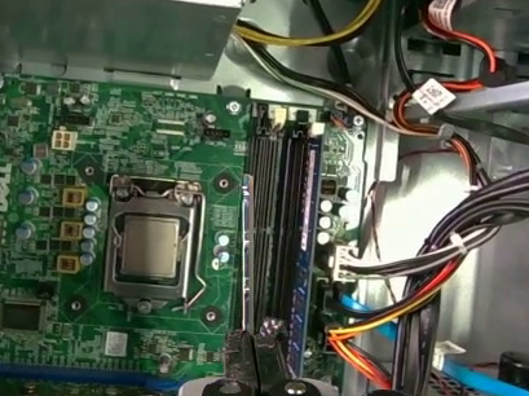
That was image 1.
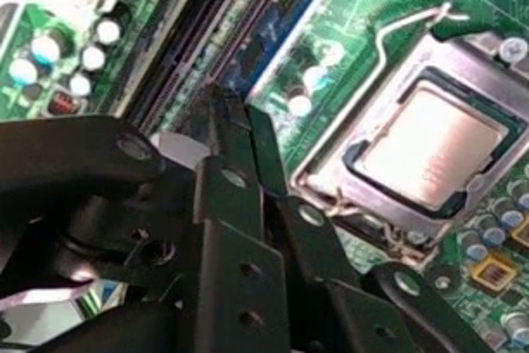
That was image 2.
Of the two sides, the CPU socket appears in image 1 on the left.
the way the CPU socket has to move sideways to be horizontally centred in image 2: left.
